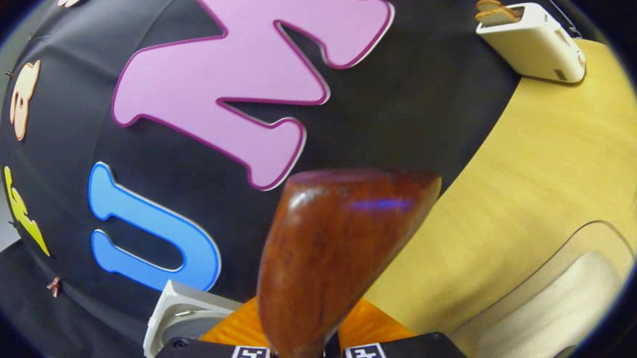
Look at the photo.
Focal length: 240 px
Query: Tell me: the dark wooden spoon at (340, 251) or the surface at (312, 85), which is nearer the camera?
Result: dark wooden spoon at (340, 251)
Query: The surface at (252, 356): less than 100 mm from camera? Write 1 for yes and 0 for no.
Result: 1
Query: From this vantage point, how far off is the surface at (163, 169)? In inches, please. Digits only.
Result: 11.5
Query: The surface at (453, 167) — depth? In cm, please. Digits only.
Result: 42.9
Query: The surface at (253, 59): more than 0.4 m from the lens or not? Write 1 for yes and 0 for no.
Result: 0
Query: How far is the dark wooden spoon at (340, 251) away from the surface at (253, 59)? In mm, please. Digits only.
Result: 288
